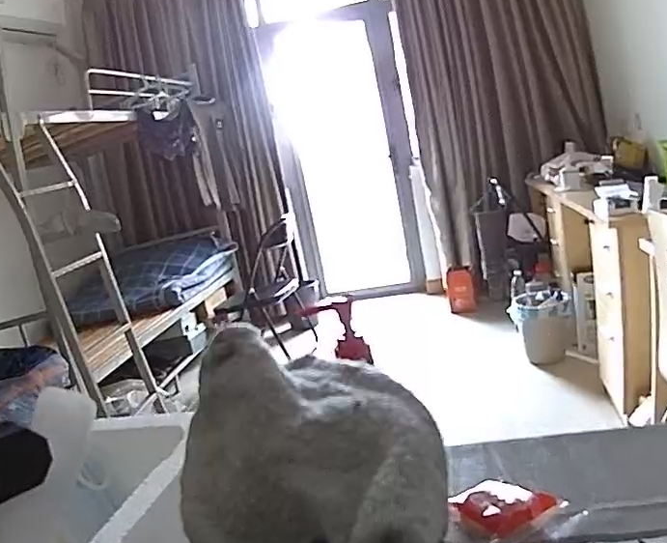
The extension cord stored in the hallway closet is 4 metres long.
Q1. Is the red packet at (505, 505) out past 29 cm from the camera? Write 1 for yes and 0 for no.
A1. 1

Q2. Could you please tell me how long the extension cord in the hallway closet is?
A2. 4 metres.

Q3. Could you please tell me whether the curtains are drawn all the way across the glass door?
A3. No, they aren't.

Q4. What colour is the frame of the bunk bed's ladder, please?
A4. The ladder's frame is a silvery grey.

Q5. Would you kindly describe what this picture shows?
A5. It shows a bright room with a bunk bed on the left, a cluttered wooden desk on the right, a curtained glass door at the back, and a large grey fuzzy object in the foreground.

Q6. Please identify which of the spot at (312, 454) and the spot at pixel (129, 471) is nearest the camera.
A6. the spot at (312, 454)

